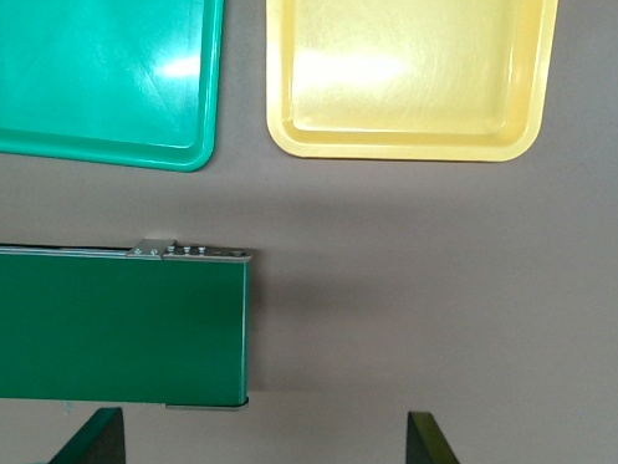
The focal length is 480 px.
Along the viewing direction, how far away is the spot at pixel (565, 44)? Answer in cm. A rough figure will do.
about 48 cm
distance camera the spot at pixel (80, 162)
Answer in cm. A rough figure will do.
about 49 cm
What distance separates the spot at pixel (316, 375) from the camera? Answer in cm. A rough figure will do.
about 55 cm
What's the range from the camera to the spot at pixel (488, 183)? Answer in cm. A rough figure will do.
about 51 cm
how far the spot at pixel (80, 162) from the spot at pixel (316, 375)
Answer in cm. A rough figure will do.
about 34 cm
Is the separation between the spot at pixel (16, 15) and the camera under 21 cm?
no
